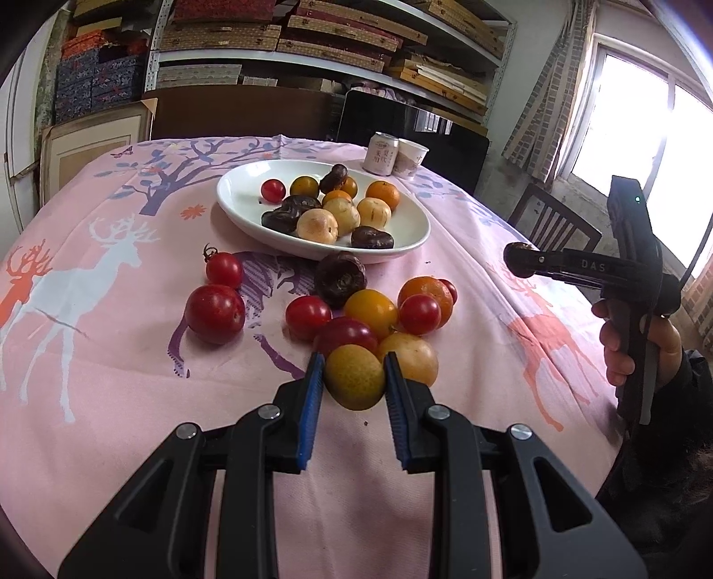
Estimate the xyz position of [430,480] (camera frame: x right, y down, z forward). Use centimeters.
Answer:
(4.4, 10.6, 12.4)

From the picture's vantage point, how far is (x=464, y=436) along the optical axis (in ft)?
0.204

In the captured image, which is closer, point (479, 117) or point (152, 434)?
point (152, 434)

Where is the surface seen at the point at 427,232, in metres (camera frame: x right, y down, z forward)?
(0.083, -0.068, 0.291)

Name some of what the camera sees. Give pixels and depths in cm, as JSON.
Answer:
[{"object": "yellow fruit", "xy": [355, 376], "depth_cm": 10.8}]

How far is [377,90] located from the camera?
3.729 ft

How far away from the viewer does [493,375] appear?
0.196 metres

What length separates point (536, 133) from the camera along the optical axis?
3.577 ft

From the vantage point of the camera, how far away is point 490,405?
17.2 centimetres

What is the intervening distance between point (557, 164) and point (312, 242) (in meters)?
1.578

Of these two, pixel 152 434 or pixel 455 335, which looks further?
pixel 455 335

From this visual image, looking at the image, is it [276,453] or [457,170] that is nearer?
[276,453]

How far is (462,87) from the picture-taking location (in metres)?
1.176

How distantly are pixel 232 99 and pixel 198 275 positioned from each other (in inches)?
45.00

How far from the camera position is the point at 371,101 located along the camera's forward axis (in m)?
1.052

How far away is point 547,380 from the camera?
7.89 inches

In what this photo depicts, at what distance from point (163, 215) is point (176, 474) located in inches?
11.95

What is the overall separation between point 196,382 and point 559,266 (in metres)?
0.277
